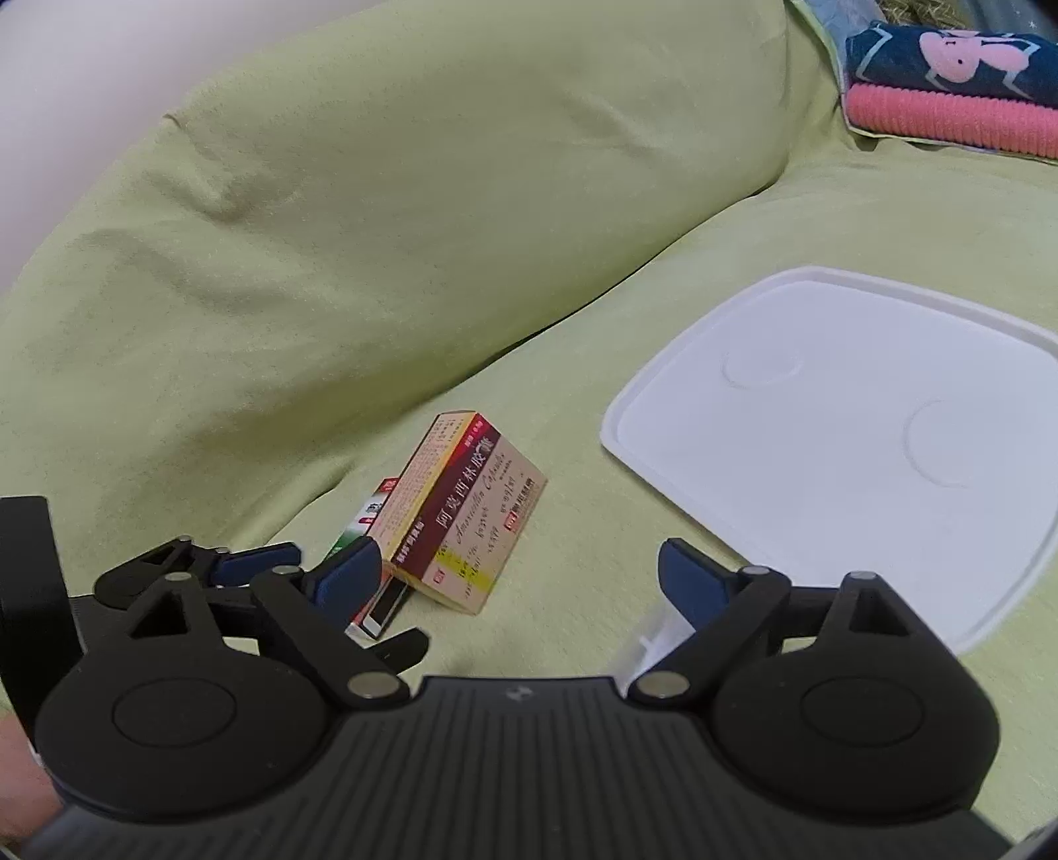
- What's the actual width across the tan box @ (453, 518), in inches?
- 3.0 in
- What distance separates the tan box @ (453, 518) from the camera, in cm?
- 26.2 cm
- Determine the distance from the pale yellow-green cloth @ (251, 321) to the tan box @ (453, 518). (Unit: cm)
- 31.0 cm
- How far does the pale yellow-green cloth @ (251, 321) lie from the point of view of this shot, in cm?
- 41.7 cm
